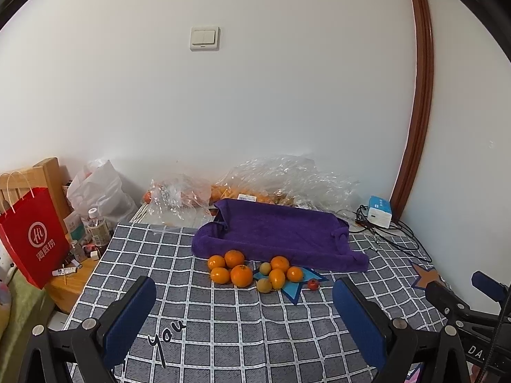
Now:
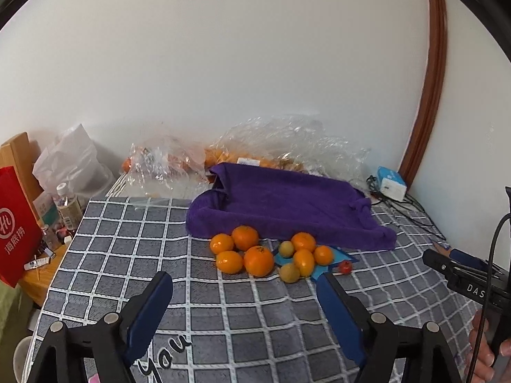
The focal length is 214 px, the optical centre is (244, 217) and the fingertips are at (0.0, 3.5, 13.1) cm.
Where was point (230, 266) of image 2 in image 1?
[220, 278]
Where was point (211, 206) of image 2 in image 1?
[211, 234]
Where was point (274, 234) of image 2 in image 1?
[258, 257]
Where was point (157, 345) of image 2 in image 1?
[162, 326]
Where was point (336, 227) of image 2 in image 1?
[312, 252]
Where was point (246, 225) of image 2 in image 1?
[236, 249]
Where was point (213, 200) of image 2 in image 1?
[214, 230]
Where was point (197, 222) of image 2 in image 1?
[199, 246]
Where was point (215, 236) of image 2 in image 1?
[211, 257]
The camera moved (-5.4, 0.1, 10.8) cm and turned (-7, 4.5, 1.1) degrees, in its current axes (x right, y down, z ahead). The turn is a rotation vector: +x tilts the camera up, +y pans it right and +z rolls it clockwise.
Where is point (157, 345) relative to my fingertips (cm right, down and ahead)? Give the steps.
Same point in image 1: (162, 326)
Lens distortion: large, but it mostly cancels out here
With the camera's turn undone = (162, 326) rotated by (7, -4.5, -1.1) degrees = (149, 299)
Disparity in y = 299 - 345 = -46 px
Pixels from centre = 299 - 217 = 82 px
Depth = (focal length × move down - pixels from centre × move ahead) / disparity = (214 × 0.1 - 82 × 10.8) / (-46) = (21.4 - 885.6) / (-46) = -864.2 / (-46) = 18.8 cm
Right of the camera ≈ -9.5 cm
Down from the camera ≈ 13.9 cm
From the fingertips = (right, down, depth) - fingertips = (-9.5, 13.9, 18.8) - (0.0, 3.5, 13.1) = (-9.5, 10.4, 5.7) cm
If I closed now, would that point be between the fingertips? no
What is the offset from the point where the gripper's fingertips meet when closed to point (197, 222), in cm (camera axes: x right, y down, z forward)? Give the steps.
Same point in image 1: (199, 246)
Lens distortion: small
With the camera's turn undone = (199, 246) rotated by (7, -4.5, -1.1) degrees = (182, 221)
Disparity in x = 182 - 197 = -15 px
Pixels from centre = 182 - 244 = -62 px
Depth = (focal length × move right - pixels from centre × move ahead) / disparity = (214 × (-5.4) - (-62) × 10.8) / (-15) = (-1155.6 - (-669.6)) / (-15) = -486 / (-15) = 32.4 cm
Right of the camera ≈ -7.3 cm
Down from the camera ≈ 0.8 cm
From the fingertips = (right, down, depth) - fingertips = (-7.3, 0.8, 32.4) - (0.0, 3.5, 13.1) = (-7.3, -2.7, 19.3) cm
If I closed now, would that point be between the fingertips? no
